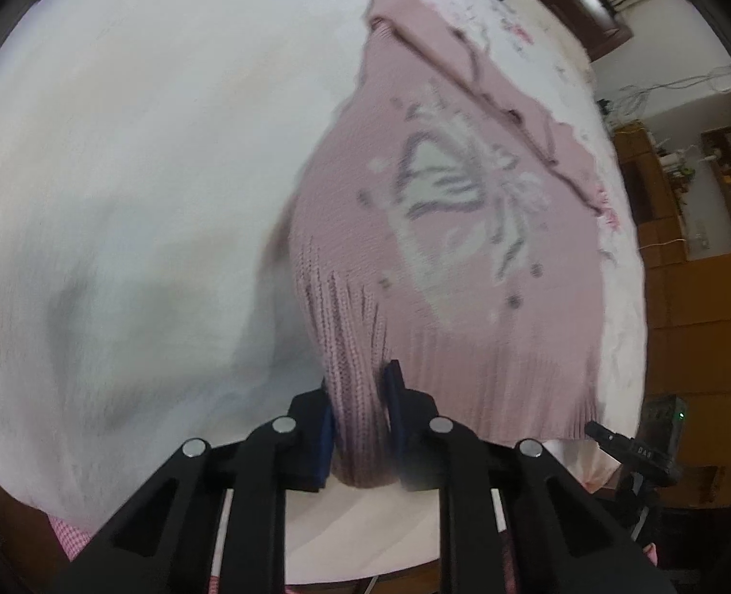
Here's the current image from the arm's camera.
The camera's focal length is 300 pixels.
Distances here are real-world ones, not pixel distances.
Q1. Between the spot at pixel column 565, row 257 and the spot at pixel column 474, row 396, how far is it? A rough figure will do.
A1. 9 in

Q2. What's the difference between how far the spot at pixel column 500, row 275 is and how far the spot at pixel column 188, row 104 is from the camera? A rough figure will do.
A2. 4 in

Q3. What's farther from the viewpoint: the spot at pixel column 260, row 432 or the spot at pixel column 360, row 414?
A3. The spot at pixel column 360, row 414

Q4. Can you tell me which is farther away, the spot at pixel column 565, row 257 or the spot at pixel column 474, row 396?
A4. The spot at pixel column 565, row 257

